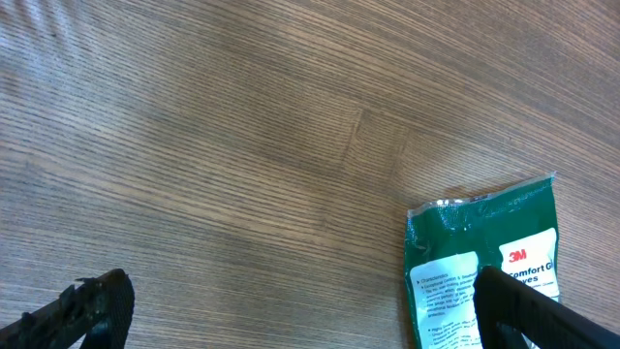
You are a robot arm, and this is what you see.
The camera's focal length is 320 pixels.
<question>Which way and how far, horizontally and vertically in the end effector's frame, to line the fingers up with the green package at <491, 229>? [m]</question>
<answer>0.131 m right, 0.062 m down</answer>
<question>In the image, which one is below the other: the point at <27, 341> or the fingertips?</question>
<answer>the point at <27, 341></answer>
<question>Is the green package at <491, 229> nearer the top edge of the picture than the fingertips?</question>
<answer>yes</answer>
